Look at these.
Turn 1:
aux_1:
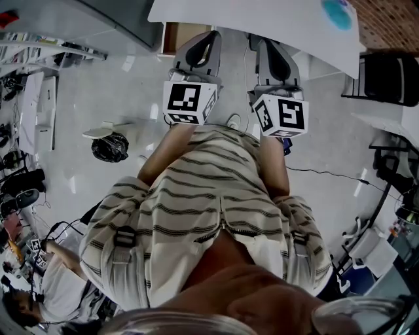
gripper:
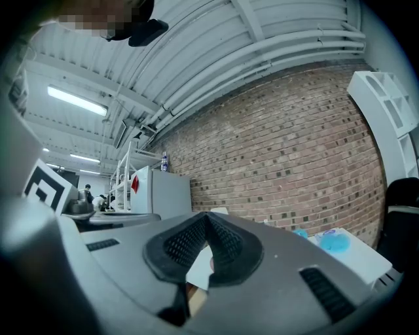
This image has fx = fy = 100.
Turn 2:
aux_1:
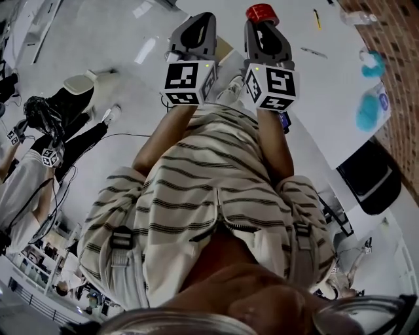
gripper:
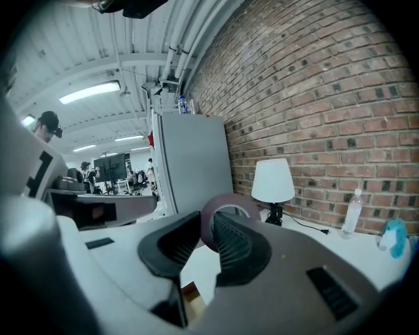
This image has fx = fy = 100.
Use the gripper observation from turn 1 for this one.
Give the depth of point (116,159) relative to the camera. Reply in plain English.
Maybe 2905 millimeters.
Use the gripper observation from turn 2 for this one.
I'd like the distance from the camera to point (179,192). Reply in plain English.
Somewhere near 615 millimeters.
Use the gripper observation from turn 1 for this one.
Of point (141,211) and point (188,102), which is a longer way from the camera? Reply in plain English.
That's point (188,102).
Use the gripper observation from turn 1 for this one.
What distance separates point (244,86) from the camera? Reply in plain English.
1084 millimeters or so.
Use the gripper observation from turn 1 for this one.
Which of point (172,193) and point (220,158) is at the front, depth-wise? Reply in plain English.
The nearer one is point (172,193).
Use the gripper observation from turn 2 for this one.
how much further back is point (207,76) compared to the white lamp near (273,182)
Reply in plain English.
Point (207,76) is farther by 561 millimeters.
